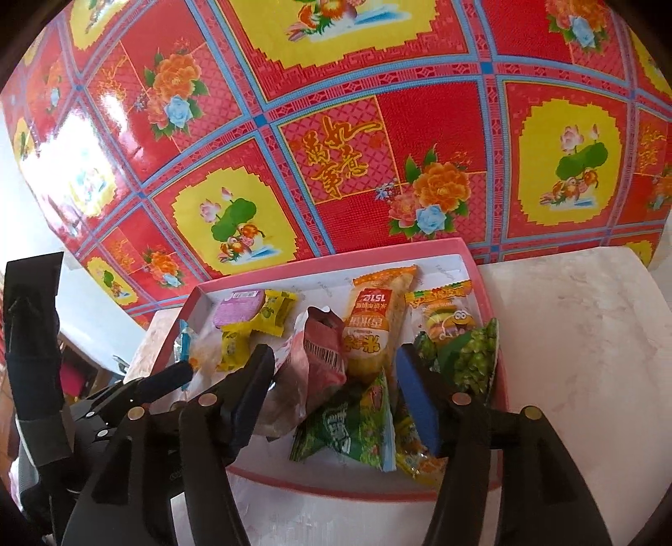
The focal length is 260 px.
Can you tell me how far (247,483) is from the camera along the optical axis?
0.130 meters

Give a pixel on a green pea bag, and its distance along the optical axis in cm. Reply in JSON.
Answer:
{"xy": [470, 357], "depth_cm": 11.7}

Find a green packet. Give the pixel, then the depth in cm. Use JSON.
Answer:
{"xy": [348, 428], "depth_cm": 11.4}

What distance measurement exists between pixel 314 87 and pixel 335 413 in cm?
18.5

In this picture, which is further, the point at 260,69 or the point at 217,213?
the point at 217,213

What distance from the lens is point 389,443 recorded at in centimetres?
10.4

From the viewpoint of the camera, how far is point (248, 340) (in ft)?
0.714

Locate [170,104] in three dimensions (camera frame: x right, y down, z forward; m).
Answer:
(-0.122, -0.130, 0.125)

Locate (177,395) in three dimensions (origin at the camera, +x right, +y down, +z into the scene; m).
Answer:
(-0.157, 0.112, 0.200)

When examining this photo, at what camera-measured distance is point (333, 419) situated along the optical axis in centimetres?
11.8

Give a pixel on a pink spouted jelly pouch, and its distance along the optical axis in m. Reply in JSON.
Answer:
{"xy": [318, 357], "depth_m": 0.121}

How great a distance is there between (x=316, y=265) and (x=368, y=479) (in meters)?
0.173

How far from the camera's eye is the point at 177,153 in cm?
15.7

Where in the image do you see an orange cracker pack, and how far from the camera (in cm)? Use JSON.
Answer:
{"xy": [373, 323], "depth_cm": 16.5}

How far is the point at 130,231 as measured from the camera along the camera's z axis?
8.65 inches

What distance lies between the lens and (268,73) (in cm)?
11.6

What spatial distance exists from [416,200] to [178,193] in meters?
0.197

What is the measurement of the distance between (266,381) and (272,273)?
15.4 centimetres

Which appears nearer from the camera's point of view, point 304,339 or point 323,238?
point 304,339

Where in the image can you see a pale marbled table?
(588,357)

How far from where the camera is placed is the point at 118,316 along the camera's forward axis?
41.6 cm

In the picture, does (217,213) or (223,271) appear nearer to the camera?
(217,213)
